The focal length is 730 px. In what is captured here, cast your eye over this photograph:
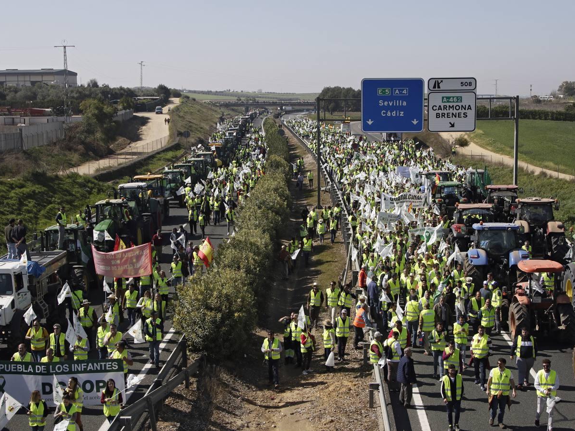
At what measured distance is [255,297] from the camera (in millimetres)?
21155

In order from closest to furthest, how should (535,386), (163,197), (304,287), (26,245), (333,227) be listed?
(535,386)
(26,245)
(304,287)
(333,227)
(163,197)

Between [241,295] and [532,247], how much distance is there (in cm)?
914

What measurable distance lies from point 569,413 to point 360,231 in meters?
14.0

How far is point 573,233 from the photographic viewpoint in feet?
91.9

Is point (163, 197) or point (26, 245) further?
point (163, 197)

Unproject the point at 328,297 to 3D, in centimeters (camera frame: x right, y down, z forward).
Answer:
(103, 203, 1819)

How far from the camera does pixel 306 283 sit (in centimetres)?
2654

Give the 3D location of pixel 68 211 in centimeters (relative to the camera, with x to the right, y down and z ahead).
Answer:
(-1197, -20, 4020)

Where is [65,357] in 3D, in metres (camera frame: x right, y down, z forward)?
(-4.45, 2.86, 14.75)

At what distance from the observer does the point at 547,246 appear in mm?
22223

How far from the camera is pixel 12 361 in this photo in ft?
38.2

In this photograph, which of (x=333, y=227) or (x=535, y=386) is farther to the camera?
(x=333, y=227)

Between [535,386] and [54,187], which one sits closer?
[535,386]

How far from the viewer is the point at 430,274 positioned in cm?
1823

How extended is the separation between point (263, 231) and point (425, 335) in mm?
13426

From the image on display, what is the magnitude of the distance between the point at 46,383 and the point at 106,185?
3857 centimetres

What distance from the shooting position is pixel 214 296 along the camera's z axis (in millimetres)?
17056

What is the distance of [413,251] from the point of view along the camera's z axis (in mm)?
21889

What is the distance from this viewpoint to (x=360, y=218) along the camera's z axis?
28.2 meters

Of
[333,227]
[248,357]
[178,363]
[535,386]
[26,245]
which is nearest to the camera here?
[535,386]

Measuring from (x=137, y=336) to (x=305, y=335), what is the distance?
3835mm

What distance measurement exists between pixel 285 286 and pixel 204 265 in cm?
488
